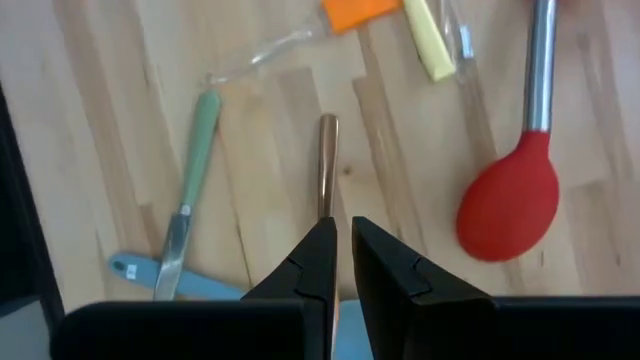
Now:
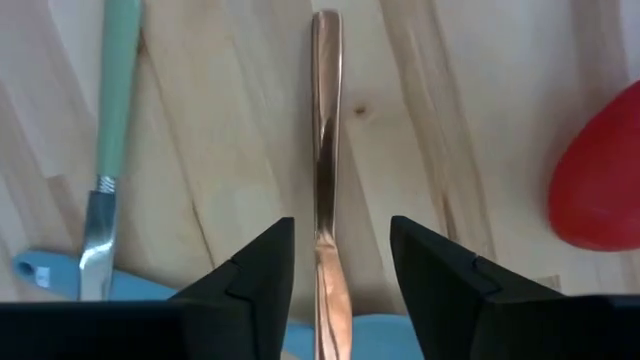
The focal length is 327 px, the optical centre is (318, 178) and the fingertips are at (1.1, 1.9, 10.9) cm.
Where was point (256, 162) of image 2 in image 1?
[281, 199]
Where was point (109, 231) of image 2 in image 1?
[183, 241]
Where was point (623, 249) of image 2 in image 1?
[501, 260]
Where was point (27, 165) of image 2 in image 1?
[128, 196]
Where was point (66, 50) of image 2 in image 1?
[167, 127]
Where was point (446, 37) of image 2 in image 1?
[398, 132]
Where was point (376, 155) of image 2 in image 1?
[356, 198]
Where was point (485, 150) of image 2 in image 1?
[420, 196]
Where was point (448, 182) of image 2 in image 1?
[398, 214]
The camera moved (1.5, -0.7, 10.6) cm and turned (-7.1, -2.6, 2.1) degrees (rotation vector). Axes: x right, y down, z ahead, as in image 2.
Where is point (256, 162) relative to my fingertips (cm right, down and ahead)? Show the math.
Match in image 1: (281, 199)
Lens distortion: small
Without the rotation = (281, 199) rotated by (7.1, 2.6, -2.1) degrees = (296, 159)
Disparity in x = 296 - 256 = 40 px
Pixels from centre = 296 - 318 = -22 px
Depth = (focal length · move right - pixels from centre · move ahead) / disparity = (327 · 1.5 - (-22) · 10.6) / 40 = (490.5 - (-233.2)) / 40 = 723.7 / 40 = 18.1 cm
Right of the camera = (x - centre x) · depth / focal length = (256 - 318) · 18.1 / 327 = -3.4 cm
Down from the camera = (y - centre y) · depth / focal length = (162 - 178) · 18.1 / 327 = -0.9 cm
Offset = (right, down, depth) - fingertips = (-3.4, -0.9, 18.1) - (1.1, 1.9, 10.9) = (-4.5, -2.8, 7.2) cm
Between the fingers? no
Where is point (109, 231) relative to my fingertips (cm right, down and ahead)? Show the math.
Match in image 1: (183, 241)
Lens distortion: small
Without the rotation = (183, 241) rotated by (7.1, 2.6, -2.1) degrees = (204, 203)
Disparity in x = 204 - 109 = 95 px
Pixels from centre = 204 - 318 = -114 px
Depth = (focal length · move right - pixels from centre · move ahead) / disparity = (327 · 1.5 - (-114) · 10.6) / 95 = (490.5 - (-1208.4)) / 95 = 1698.9 / 95 = 17.9 cm
Right of the camera ≈ -11.6 cm
Down from the camera ≈ 3.0 cm
Offset = (right, down, depth) - fingertips = (-11.6, 3.0, 17.9) - (1.1, 1.9, 10.9) = (-12.7, 1.1, 7.0) cm
Between the fingers? no
